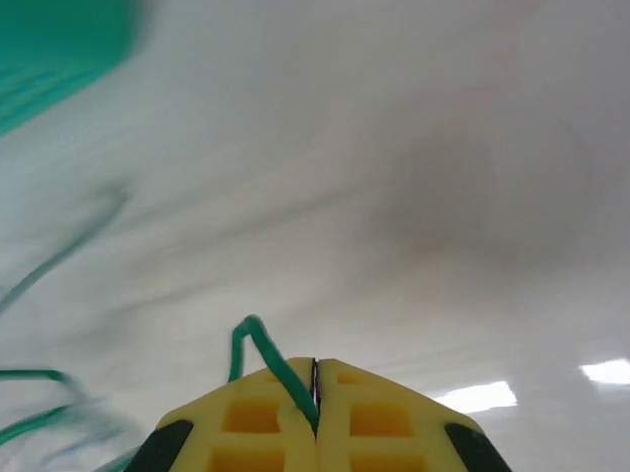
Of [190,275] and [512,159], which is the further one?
[190,275]

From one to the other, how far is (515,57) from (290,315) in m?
0.11

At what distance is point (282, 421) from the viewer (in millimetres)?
66

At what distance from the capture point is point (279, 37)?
0.415 ft

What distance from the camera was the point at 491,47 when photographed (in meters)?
0.11

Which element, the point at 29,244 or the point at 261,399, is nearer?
the point at 261,399

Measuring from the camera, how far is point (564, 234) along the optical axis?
0.11 metres

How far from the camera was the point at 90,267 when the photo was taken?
0.16 m

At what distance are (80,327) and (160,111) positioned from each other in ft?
0.33

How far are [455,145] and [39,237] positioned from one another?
17.0 cm

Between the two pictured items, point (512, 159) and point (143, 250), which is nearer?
point (512, 159)

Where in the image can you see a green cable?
(279, 368)

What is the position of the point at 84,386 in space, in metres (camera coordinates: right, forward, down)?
(-0.103, 0.174, 0.067)

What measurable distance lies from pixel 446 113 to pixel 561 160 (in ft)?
0.11

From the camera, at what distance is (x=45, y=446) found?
7.35 inches

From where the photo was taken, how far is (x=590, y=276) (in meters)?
0.11

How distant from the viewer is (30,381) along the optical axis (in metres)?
0.18

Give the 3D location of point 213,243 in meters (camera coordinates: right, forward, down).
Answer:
(-0.037, 0.144, 0.003)
